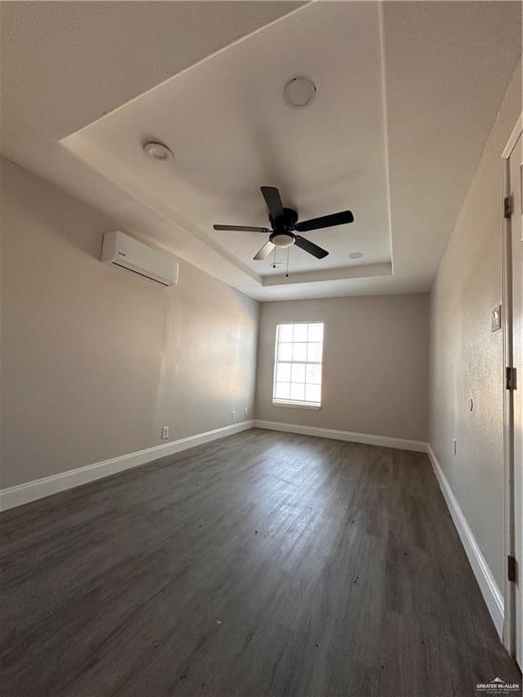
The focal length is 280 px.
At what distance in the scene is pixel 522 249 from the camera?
1189 mm

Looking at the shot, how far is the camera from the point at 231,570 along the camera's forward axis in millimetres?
1587

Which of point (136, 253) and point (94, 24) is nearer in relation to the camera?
point (94, 24)

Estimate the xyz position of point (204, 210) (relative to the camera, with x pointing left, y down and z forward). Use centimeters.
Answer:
(58, -141, 287)

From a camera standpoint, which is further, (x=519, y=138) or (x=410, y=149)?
(x=410, y=149)

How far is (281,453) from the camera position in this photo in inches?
155

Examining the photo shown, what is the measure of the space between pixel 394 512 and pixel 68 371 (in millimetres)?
3065

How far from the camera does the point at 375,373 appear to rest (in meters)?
4.82

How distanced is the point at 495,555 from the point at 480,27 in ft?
7.47

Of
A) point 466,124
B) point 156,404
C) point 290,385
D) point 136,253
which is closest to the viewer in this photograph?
point 466,124

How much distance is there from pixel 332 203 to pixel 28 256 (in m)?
2.63

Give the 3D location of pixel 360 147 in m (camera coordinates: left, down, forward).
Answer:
(-0.69, -1.42, 1.99)

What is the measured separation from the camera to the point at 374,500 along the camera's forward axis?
2572mm

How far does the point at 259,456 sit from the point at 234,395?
5.13ft

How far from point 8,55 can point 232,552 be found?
2.88m

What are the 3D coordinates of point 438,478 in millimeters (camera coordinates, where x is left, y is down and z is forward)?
(-1964, 1449, 3133)

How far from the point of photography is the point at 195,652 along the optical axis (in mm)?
1121

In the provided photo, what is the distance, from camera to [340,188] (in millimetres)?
2449

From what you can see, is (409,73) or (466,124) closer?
(409,73)

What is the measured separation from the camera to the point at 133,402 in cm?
314

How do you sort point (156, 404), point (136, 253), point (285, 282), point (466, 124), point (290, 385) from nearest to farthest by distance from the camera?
1. point (466, 124)
2. point (136, 253)
3. point (156, 404)
4. point (285, 282)
5. point (290, 385)

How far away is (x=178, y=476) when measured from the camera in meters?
2.90

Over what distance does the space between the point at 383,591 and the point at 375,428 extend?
11.5 ft
